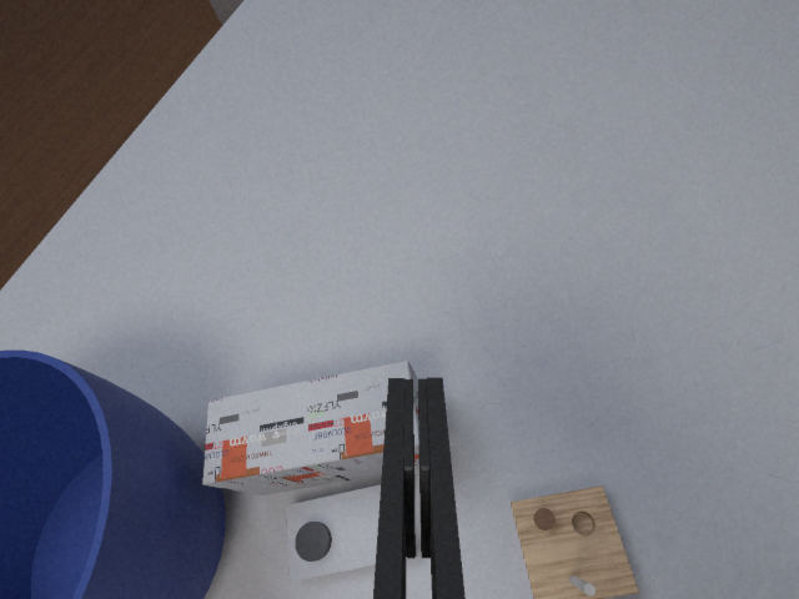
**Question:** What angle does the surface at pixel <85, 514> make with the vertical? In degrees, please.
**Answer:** 90°

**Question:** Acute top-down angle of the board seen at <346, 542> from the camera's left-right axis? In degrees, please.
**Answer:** 10°

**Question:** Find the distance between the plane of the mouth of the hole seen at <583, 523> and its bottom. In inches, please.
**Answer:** 0.5 inches

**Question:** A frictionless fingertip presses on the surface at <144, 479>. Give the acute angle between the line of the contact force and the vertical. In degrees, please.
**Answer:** 88°

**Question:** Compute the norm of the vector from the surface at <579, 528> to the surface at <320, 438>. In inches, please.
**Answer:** 7.1 inches

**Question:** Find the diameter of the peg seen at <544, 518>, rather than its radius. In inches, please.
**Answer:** 0.5 inches

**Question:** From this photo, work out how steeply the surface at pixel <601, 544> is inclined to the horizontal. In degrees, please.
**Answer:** 0°

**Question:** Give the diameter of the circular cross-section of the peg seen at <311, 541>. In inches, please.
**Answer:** 1.0 inches

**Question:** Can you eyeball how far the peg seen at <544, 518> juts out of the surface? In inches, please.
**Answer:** 0.3 inches

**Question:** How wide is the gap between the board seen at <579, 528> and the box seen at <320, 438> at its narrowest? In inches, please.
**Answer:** 2.2 inches

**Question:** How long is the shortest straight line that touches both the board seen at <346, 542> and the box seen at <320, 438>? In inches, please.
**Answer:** 0.3 inches

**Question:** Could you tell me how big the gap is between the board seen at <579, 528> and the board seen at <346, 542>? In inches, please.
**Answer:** 2.8 inches

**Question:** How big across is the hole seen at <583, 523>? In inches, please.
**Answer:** 0.6 inches

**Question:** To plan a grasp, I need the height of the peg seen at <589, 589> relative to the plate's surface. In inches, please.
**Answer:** 2.5 inches

